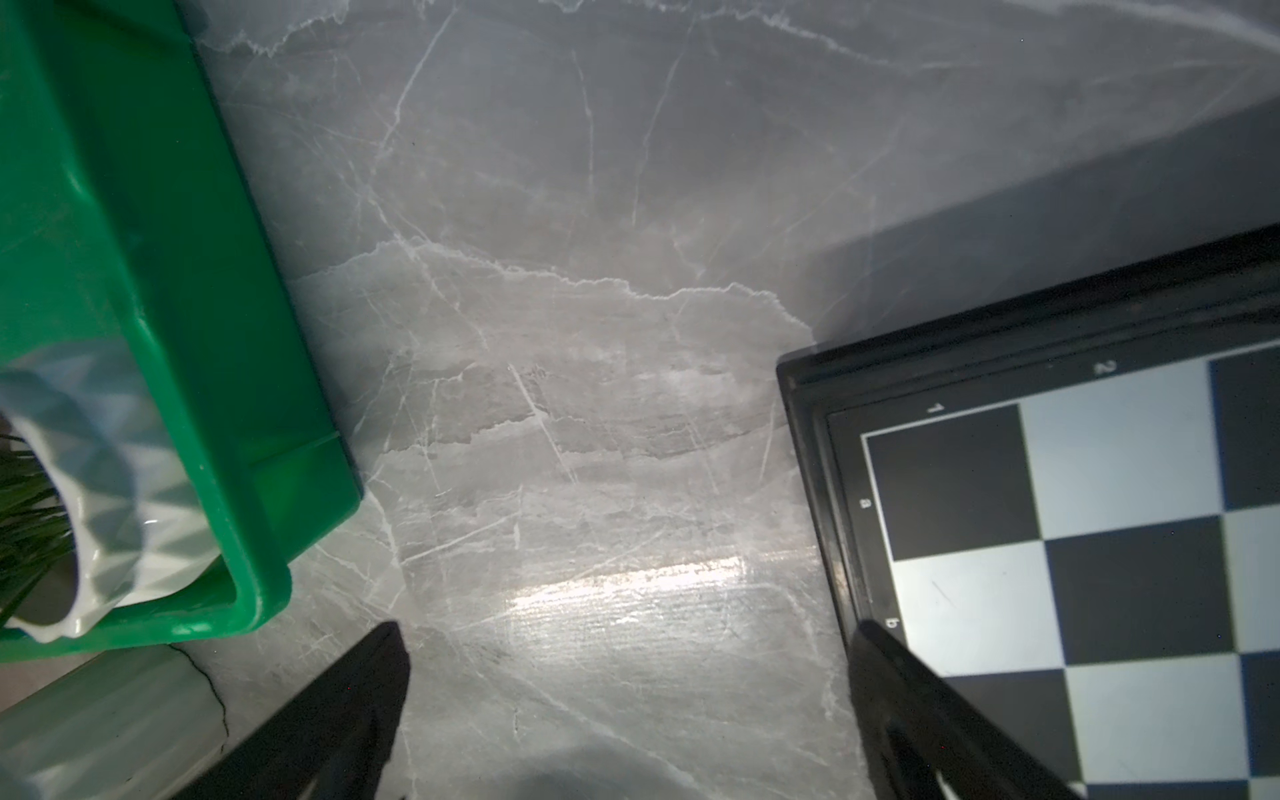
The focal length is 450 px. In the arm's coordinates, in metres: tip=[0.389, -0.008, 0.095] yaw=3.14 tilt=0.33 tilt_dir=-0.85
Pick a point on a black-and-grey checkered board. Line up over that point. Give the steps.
Black-and-grey checkered board: at (1108, 519)
Spot straight below the gripper: (678, 484)
Error right in the picture ≈ 0.110 m
Error up in the picture ≈ 0.017 m, ignoring height (the point only appears below the landing spot because of the viewpoint)
Picture right, in the arm's axes = (cos(yaw), sin(yaw)) = (cos(3.14), sin(3.14)) = (-1.000, 0.002)
Picture up, in the arm's axes = (-sin(yaw), cos(yaw)) = (-0.002, -1.000)
Move = error right × picture right + error up × picture up = 0.110 × (-1.000, 0.002) + 0.017 × (-0.002, -1.000) = (-0.110, -0.017) m
New position = tip + move = (0.389, -0.008) + (-0.110, -0.017) = (0.279, -0.025) m
Length of the move = √((-0.110)² + (-0.017)²) = 0.111 m
Lined up already (within 0.02 m)? 0.111 ≥ 0.02, so no
